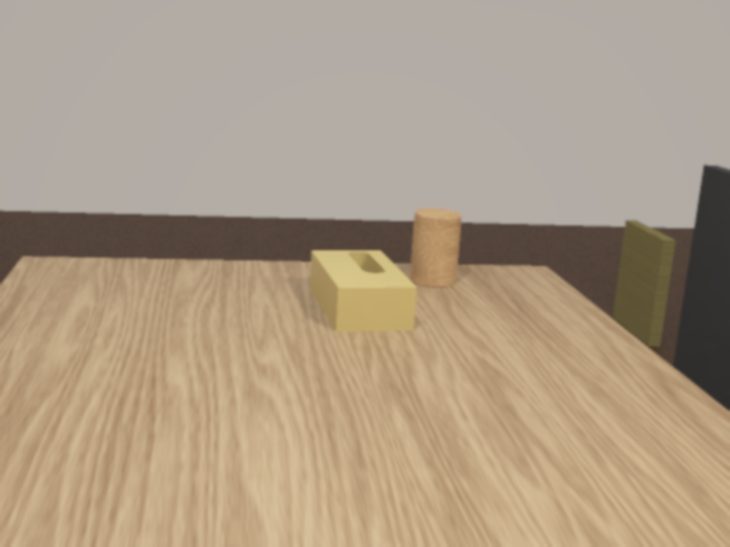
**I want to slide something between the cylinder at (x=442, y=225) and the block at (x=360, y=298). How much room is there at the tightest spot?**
6cm

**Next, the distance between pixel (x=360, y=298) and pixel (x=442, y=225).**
21cm

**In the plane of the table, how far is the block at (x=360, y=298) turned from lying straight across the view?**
77°

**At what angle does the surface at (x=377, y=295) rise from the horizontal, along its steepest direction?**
90°

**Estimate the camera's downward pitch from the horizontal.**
15°

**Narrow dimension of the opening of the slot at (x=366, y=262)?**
3cm

